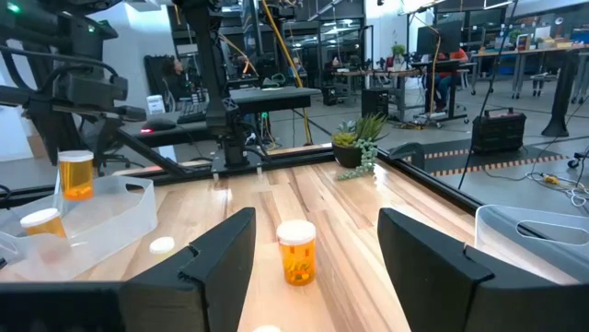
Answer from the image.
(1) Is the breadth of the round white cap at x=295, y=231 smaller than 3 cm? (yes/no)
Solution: no
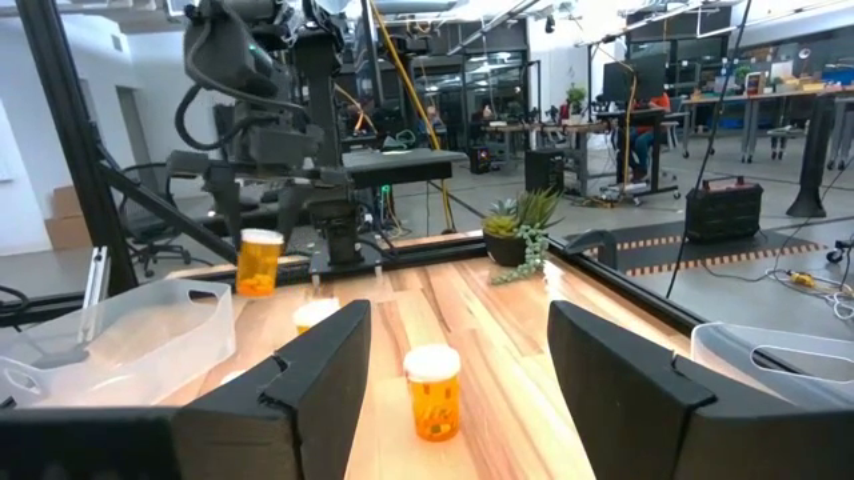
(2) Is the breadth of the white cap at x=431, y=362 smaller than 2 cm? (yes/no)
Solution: no
